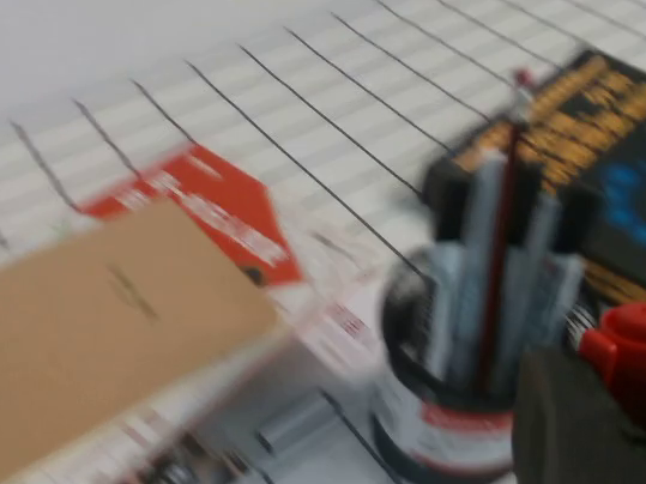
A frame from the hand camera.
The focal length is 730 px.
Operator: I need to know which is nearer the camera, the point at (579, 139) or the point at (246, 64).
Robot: Looks like the point at (579, 139).
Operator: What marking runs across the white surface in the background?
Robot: Thin dark parallel lines run diagonally across the white surface.
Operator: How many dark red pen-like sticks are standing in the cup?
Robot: One
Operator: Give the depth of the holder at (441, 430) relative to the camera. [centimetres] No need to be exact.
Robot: It's 31 cm away.
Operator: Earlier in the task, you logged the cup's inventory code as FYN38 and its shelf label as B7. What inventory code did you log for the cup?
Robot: The inventory code I logged for the cup was FYN38.
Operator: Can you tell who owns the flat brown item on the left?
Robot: No, I can't tell from the photo who owns the flat brown item.
